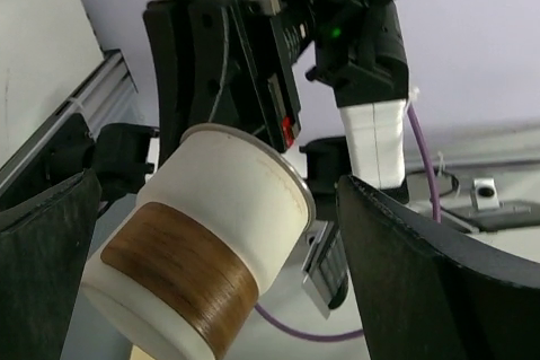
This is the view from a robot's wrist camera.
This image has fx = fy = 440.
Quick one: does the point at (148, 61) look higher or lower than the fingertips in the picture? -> higher
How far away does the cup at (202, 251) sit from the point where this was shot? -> approx. 6.3 inches
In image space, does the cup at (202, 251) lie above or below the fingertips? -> below
